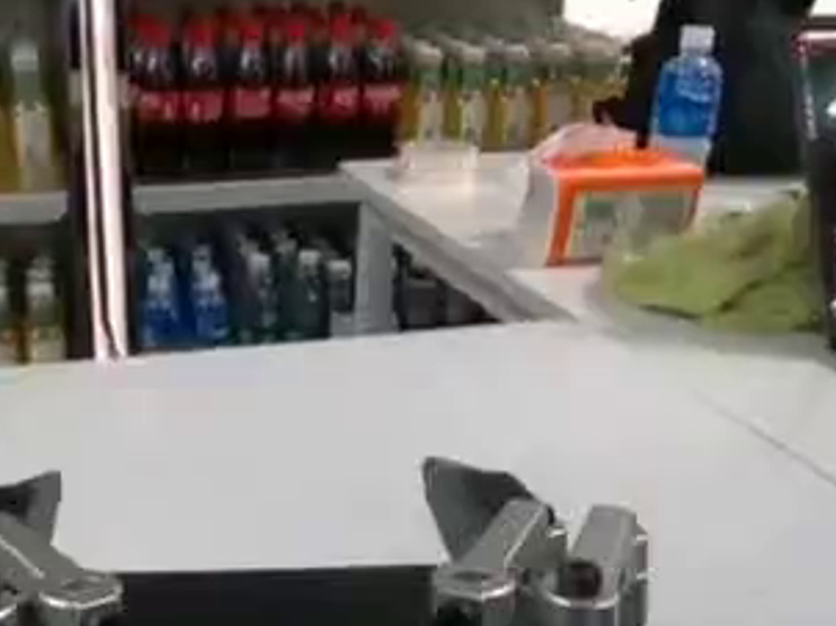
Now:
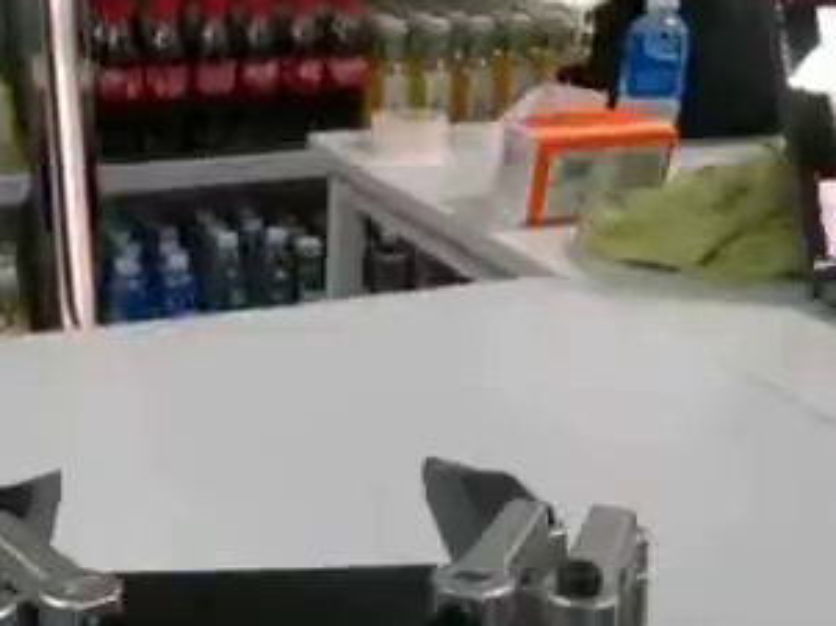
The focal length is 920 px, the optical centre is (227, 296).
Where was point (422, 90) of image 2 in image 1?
[457, 117]
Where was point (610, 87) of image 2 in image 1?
[641, 126]
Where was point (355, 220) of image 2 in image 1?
[385, 246]
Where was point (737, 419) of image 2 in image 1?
[738, 476]
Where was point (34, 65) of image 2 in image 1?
[75, 86]
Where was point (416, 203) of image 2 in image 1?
[443, 236]
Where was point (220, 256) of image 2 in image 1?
[251, 277]
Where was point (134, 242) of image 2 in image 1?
[168, 261]
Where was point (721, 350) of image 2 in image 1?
[730, 403]
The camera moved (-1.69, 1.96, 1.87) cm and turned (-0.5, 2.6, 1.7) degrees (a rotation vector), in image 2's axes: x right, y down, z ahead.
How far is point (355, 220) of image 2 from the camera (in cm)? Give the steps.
In image 1: (385, 246)
Lens distortion: small
Corrected for the turn = (385, 246) rotated by (0.5, -2.6, -1.7) degrees = (341, 234)
Shift in x = 341 - 355 = -14 px
Pixels from centre = 341 - 227 = 114 px
Depth = (focal length * move right - pixels from centre * move ahead) / shift = (920 * (-1.69) - 114 * 1.87) / (-14) = (-1554.8 - 213.18) / (-14) = -1767.98 / (-14) = 126.3 cm
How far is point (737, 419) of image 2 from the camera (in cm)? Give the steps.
In image 1: (738, 476)
Lens distortion: small
Corrected for the turn = (738, 476) rotated by (0.5, -2.6, -1.7) degrees = (689, 449)
Shift in x = 689 - 737 = -48 px
Pixels from centre = 689 - 227 = 462 px
Depth = (focal length * move right - pixels from centre * move ahead) / shift = (920 * (-1.69) - 462 * 1.87) / (-48) = (-1554.8 - 863.94) / (-48) = -2418.74 / (-48) = 50.4 cm
